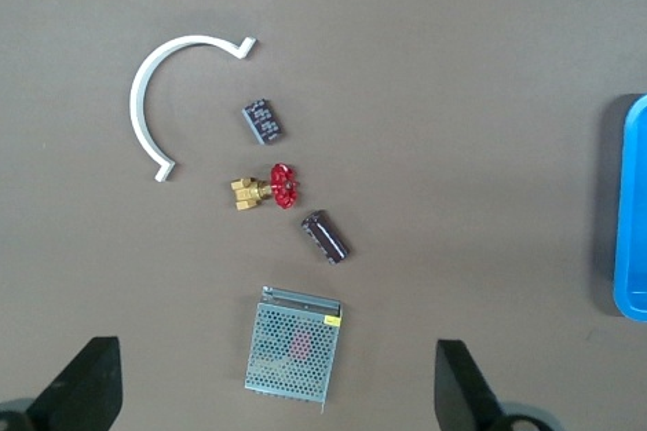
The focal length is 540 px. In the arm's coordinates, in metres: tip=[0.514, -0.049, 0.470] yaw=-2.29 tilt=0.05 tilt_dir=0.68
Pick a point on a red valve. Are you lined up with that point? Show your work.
Red valve: at (284, 185)
Going straight down, the gripper lands at: (322, 186)
Offset right in the image ≈ -0.041 m
Offset up in the image ≈ 0.008 m
Image right, in the arm's axes = (cos(yaw), sin(yaw)) = (cos(-2.29), sin(-2.29)) = (-0.659, -0.752)
Image up, in the arm's axes = (-sin(yaw), cos(yaw)) = (0.752, -0.659)
Move = offset right · image right + offset up · image up = -0.041 · (-0.659, -0.752) + 0.008 · (0.752, -0.659) = (0.033, 0.026) m
Target = tip + move = (0.514, -0.049) + (0.033, 0.026) = (0.547, -0.023) m
Length of the move = √(0.033² + 0.026²) = 0.042 m
Lined up (within 0.02 m)? 0.042 ≥ 0.02, so no
